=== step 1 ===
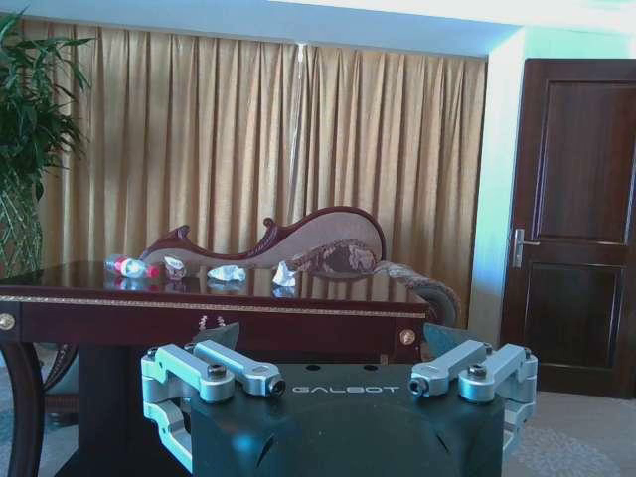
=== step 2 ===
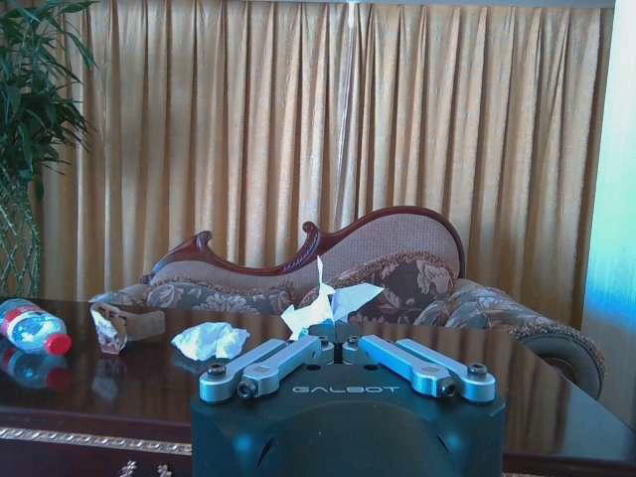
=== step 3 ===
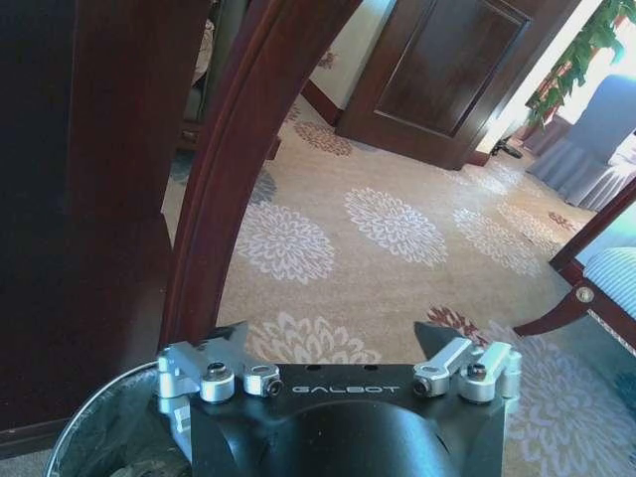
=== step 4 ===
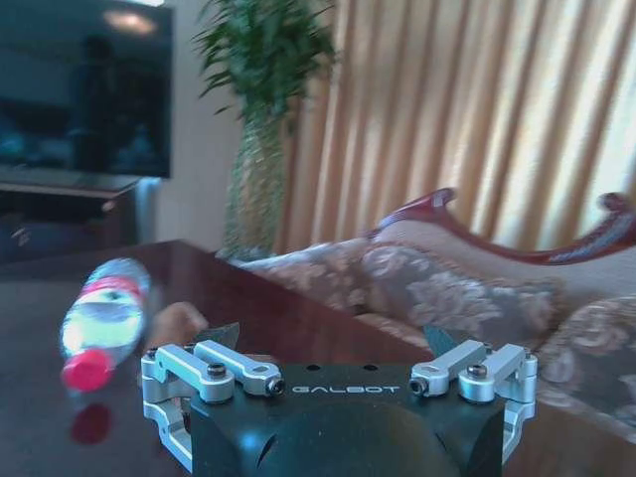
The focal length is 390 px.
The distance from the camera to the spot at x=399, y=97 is seven feet.
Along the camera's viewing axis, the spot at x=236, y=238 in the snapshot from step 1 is ten feet out.
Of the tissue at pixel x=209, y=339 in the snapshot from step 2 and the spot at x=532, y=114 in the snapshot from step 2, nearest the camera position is the tissue at pixel x=209, y=339 in the snapshot from step 2.
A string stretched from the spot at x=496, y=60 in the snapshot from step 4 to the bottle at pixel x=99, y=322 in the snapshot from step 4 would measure seven feet.
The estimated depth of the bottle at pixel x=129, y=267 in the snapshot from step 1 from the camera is four feet.
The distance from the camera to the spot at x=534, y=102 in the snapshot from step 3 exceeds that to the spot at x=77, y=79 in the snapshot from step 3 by seven feet.
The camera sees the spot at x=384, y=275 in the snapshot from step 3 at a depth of four feet.
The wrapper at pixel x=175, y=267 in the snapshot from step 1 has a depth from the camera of four feet.
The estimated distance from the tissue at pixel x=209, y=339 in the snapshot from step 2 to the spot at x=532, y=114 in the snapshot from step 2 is nine feet.
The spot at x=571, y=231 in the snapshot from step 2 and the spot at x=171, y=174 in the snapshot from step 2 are nine feet apart.
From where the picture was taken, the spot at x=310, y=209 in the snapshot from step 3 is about four feet away.
